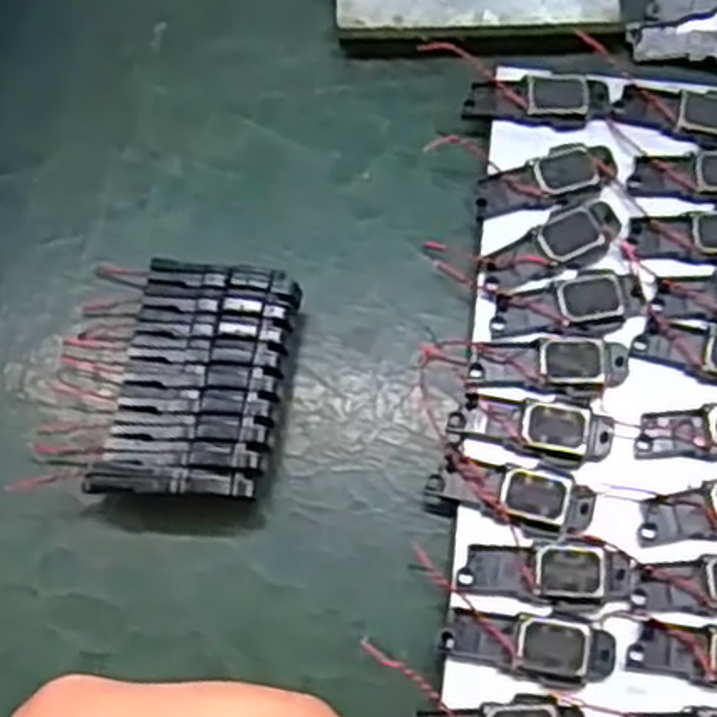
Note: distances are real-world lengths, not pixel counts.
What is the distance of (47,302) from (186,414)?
2.15 inches

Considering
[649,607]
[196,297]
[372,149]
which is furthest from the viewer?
[372,149]

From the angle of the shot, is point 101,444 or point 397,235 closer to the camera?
point 101,444

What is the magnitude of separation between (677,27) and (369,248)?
0.361 ft

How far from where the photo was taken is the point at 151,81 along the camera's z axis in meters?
0.307

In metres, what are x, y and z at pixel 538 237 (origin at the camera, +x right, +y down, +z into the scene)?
(0.047, -0.031, 0.275)

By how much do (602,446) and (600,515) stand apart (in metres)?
0.017

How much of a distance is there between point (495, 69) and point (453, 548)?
0.134 m

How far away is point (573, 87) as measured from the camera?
29.0cm

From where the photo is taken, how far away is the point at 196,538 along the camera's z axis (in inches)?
10.10

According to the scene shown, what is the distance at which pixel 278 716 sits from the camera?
0.606ft

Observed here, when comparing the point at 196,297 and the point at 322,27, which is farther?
the point at 322,27

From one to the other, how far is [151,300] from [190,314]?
0.012 metres

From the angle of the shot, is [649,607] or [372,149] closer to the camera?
[649,607]

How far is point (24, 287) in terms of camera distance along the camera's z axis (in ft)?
0.935

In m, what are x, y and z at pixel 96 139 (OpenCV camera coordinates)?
(-0.072, -0.060, 0.301)

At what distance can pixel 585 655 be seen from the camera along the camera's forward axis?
0.235 metres

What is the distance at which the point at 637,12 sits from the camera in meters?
0.309

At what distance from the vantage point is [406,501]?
26.1 centimetres

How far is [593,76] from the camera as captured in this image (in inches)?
11.50

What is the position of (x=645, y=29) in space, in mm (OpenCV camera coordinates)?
(82, -94, 302)

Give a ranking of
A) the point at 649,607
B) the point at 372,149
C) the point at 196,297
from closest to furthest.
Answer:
the point at 649,607 < the point at 196,297 < the point at 372,149

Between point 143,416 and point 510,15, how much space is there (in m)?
0.151
